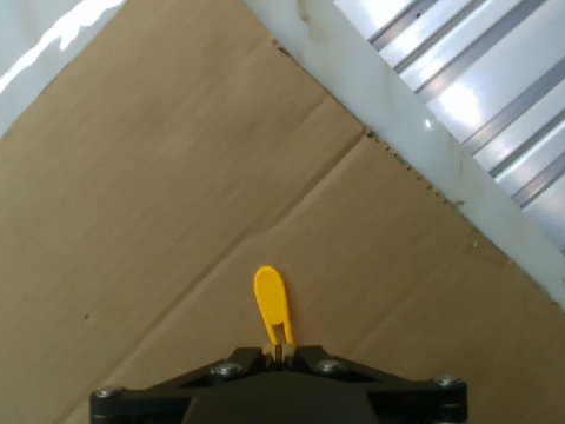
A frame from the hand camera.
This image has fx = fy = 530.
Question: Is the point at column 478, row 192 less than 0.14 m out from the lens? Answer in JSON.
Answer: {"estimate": false}

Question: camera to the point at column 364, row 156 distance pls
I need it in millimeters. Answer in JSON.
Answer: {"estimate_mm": 292}

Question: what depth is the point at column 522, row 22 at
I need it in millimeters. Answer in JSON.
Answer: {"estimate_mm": 293}

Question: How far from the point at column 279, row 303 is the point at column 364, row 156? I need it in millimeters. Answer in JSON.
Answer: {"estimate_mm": 93}

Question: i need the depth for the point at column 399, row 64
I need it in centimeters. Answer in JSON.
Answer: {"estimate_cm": 29.8}

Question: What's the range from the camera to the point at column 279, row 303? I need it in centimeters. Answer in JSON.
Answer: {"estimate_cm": 29.2}

